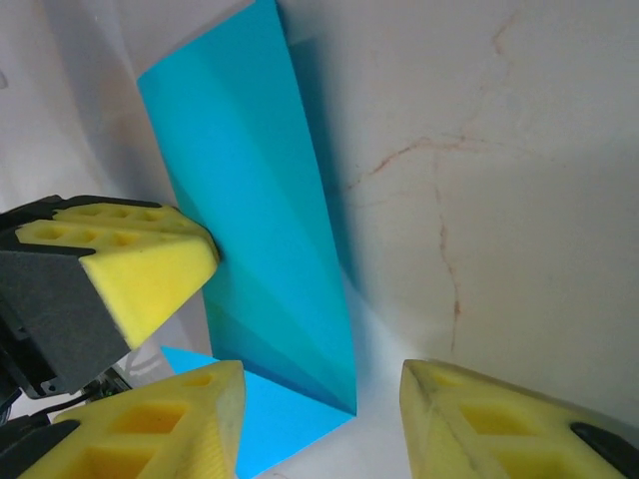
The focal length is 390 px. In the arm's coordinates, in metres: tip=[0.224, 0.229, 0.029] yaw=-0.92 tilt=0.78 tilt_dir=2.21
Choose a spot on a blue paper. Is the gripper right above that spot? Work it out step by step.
Blue paper: pixel (223, 102)
Going straight down, the gripper lands at: (372, 341)
Error right in the image ≈ -0.051 m
Error up in the image ≈ 0.058 m
Image right, in the arm's axes = (cos(yaw), sin(yaw)) = (cos(-0.92), sin(-0.92)) = (0.606, -0.796)
Image up, in the arm's axes = (-sin(yaw), cos(yaw)) = (0.796, 0.606)
Move = error right × image right + error up × image up = -0.051 × (0.606, -0.796) + 0.058 × (0.796, 0.606) = (0.015, 0.076) m
New position = tip + move = (0.224, 0.229) + (0.015, 0.076) = (0.239, 0.305) m
Length of the move = √(0.015² + 0.076²) = 0.077 m
Lined up (within 0.02 m)? 0.077 ≥ 0.02, so no
